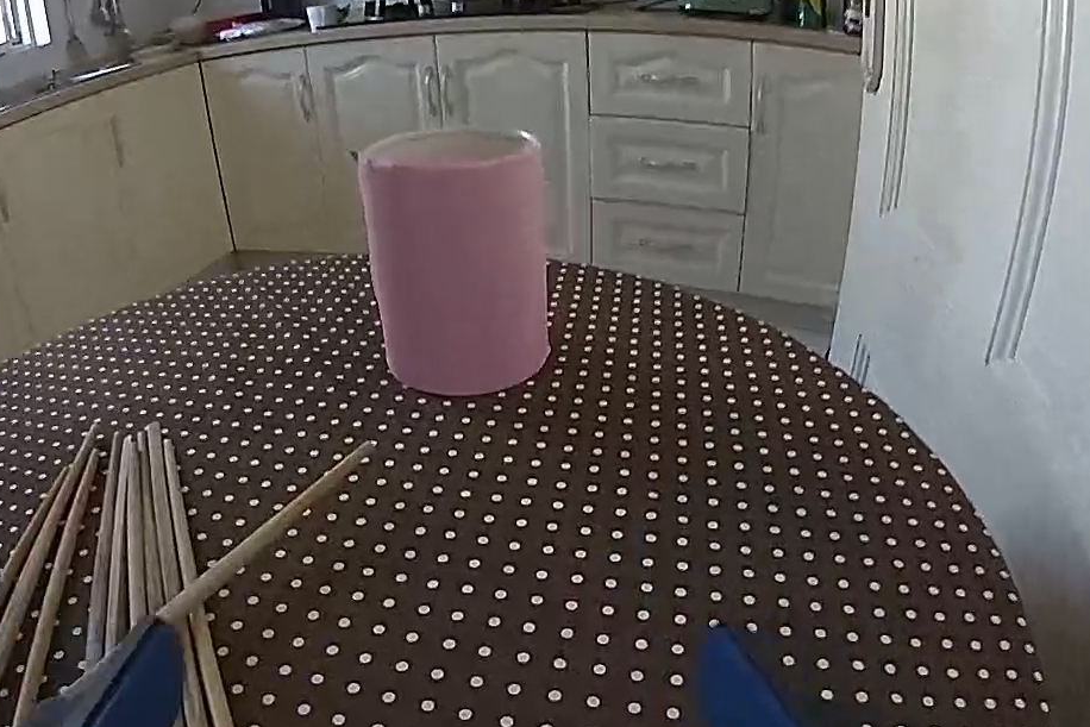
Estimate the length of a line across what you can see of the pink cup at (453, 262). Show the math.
Actual size ≈ 7.8 cm
Endpoints: (371, 270), (545, 255)
Apparent size = √((545 − 371)² + (270 − 255)²) = 175 px
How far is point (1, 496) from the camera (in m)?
0.296
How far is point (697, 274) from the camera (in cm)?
179.2
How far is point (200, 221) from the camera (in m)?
2.151
